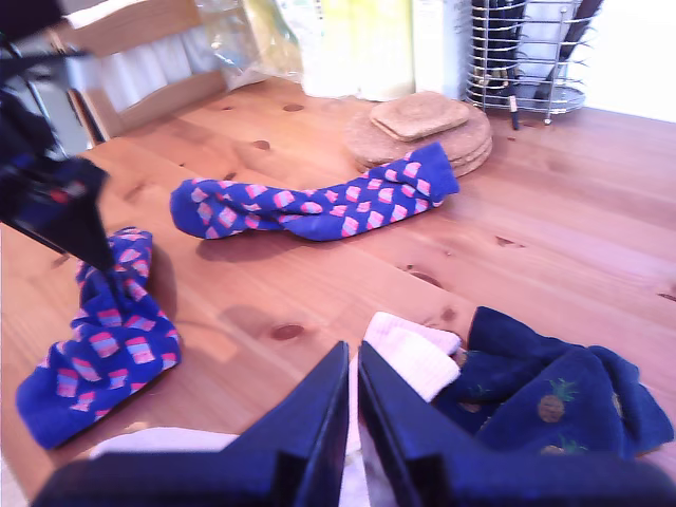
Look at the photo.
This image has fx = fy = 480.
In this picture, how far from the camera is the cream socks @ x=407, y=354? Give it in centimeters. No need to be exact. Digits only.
33
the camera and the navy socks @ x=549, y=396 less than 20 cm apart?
No
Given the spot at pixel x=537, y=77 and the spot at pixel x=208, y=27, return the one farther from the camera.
spot at pixel x=208, y=27
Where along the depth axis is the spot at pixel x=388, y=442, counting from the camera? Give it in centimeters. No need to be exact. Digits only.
9
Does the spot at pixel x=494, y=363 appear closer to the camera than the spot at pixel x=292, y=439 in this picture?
No
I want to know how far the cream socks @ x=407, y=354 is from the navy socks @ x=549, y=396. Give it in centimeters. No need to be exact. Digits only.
9
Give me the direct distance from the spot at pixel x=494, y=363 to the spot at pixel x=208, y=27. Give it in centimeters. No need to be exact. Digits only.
76
